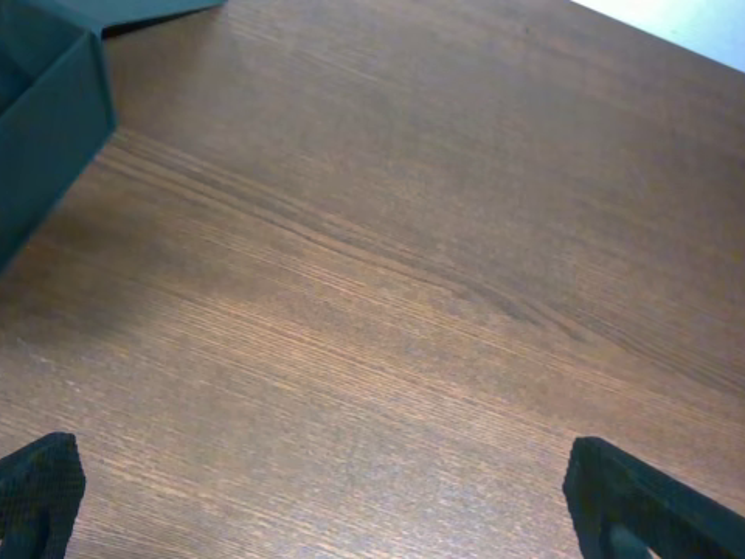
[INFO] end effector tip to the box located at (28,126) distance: 26.1 centimeters
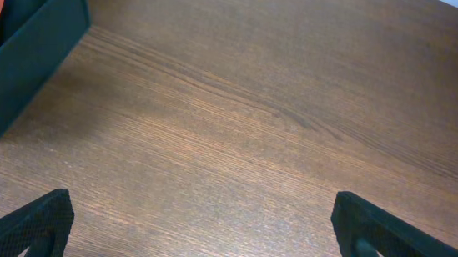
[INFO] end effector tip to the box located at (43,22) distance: 26.1 centimeters
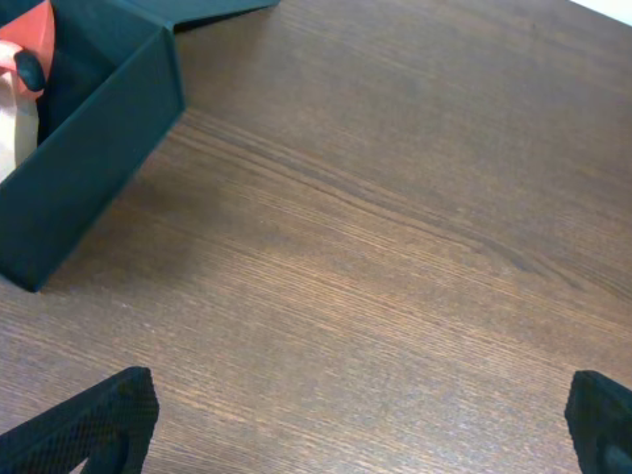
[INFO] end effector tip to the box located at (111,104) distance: 26.1 centimeters
